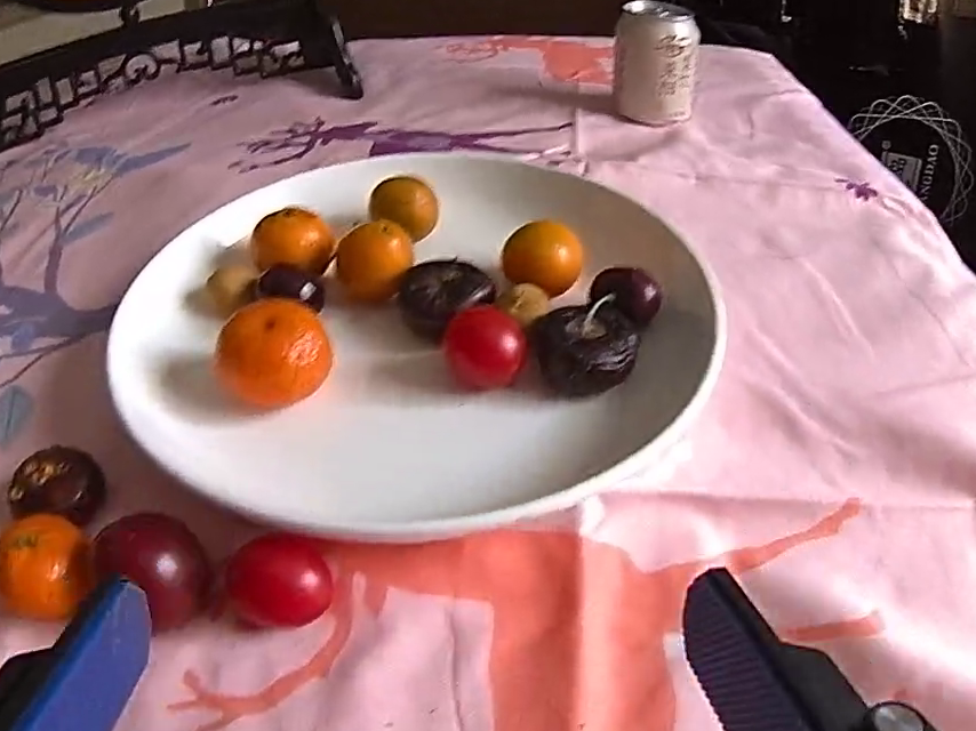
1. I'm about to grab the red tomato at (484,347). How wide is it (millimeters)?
30
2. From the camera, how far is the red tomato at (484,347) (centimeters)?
26.0
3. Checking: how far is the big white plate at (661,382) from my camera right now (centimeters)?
25.3
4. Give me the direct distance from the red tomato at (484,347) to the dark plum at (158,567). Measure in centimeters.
13.9
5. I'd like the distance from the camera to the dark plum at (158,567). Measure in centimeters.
19.6
